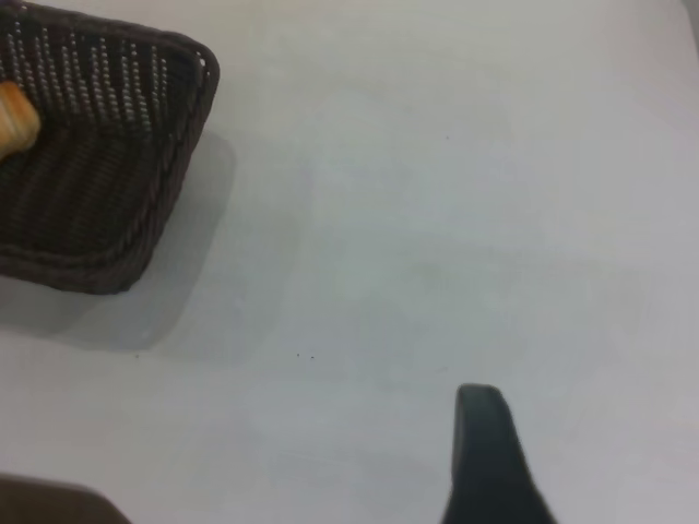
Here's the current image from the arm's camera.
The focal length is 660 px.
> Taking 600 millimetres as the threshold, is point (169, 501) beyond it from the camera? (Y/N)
N
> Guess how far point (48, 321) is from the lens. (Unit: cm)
44.8 centimetres
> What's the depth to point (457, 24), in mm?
626 millimetres
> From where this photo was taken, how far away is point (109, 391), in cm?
42.6 centimetres
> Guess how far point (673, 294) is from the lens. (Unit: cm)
49.3 centimetres
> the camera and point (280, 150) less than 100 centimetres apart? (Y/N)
Y
